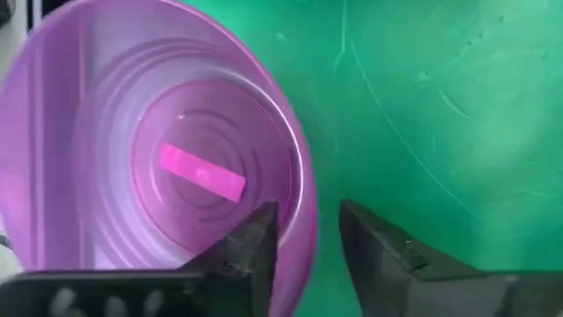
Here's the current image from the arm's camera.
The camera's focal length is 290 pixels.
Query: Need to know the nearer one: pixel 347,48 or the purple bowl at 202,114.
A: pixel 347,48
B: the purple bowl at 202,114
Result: A
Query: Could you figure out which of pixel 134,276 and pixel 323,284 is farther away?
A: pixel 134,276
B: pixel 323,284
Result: B
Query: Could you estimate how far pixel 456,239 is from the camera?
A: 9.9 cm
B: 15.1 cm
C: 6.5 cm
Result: A
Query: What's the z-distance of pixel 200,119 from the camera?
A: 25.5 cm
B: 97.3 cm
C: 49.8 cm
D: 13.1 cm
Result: D
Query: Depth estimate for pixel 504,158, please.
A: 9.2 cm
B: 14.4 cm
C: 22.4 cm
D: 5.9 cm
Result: A
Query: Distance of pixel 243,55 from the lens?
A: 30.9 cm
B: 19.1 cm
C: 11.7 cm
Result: C
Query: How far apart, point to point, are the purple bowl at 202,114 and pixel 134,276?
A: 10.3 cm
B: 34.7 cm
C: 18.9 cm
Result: A
